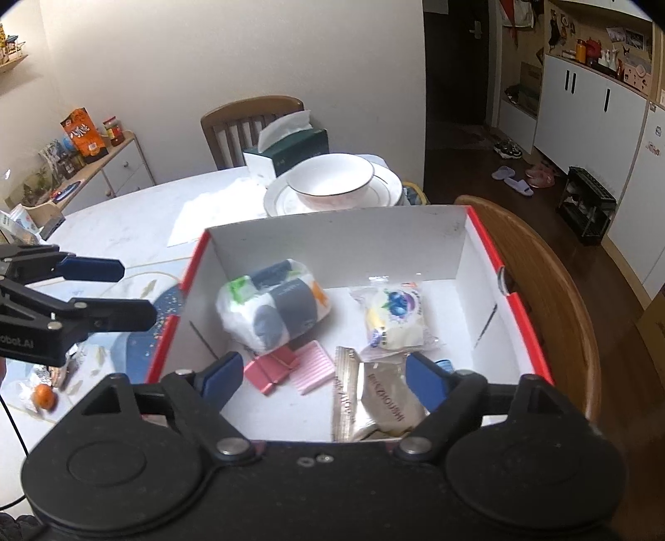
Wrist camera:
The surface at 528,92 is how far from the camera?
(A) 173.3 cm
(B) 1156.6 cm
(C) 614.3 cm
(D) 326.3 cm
A
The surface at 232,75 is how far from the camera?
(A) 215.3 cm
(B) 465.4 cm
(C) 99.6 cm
C
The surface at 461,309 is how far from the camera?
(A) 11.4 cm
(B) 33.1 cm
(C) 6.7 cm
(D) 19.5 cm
B
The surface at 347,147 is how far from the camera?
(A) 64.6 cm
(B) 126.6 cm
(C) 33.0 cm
B
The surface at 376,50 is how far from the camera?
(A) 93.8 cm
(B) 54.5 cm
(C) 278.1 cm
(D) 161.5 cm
A
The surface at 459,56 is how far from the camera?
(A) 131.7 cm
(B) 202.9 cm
B
